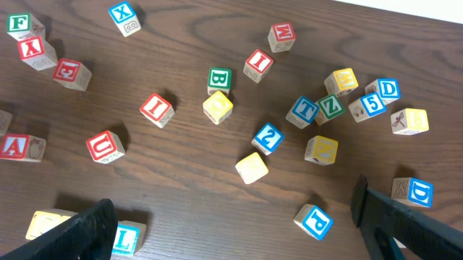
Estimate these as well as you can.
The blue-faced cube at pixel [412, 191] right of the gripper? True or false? True
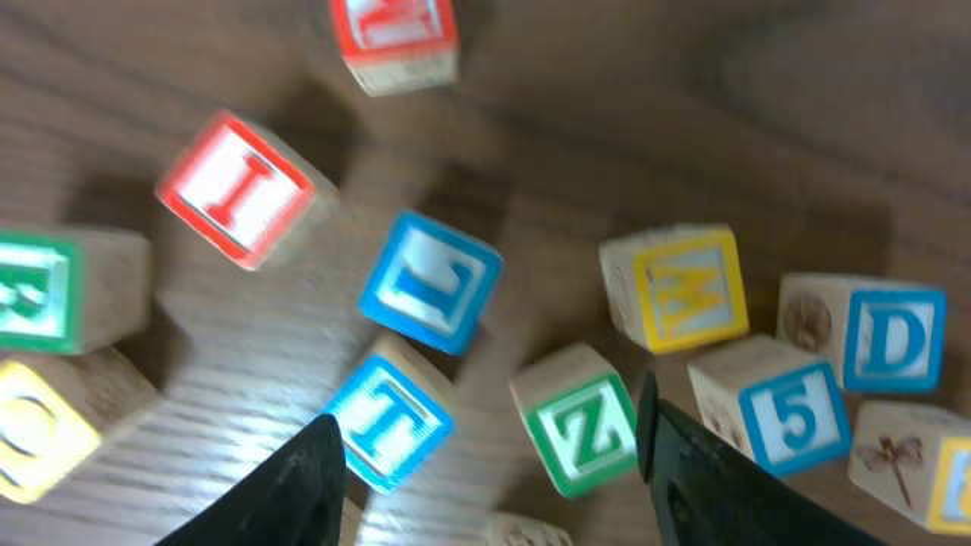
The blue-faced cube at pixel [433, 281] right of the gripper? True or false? False
